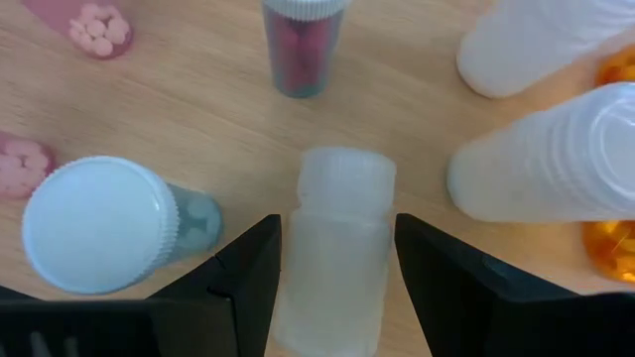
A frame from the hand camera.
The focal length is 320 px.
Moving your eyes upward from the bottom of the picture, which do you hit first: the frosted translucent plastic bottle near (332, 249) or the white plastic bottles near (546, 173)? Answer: the frosted translucent plastic bottle
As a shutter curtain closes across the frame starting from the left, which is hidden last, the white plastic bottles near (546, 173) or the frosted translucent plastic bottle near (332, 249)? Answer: the white plastic bottles
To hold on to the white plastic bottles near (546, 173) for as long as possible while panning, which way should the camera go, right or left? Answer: right
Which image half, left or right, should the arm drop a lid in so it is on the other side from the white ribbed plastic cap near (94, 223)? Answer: right
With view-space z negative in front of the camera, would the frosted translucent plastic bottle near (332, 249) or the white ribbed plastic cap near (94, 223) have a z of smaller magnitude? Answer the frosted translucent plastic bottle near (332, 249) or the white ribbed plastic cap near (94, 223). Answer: the white ribbed plastic cap
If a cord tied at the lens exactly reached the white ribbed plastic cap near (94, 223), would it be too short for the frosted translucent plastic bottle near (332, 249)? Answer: yes
